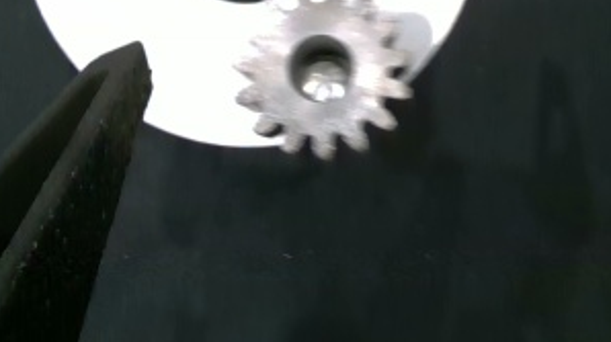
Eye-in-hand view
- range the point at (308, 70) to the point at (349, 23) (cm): 1.8
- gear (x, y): (322, 72)
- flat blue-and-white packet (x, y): Not found
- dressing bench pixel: Not found
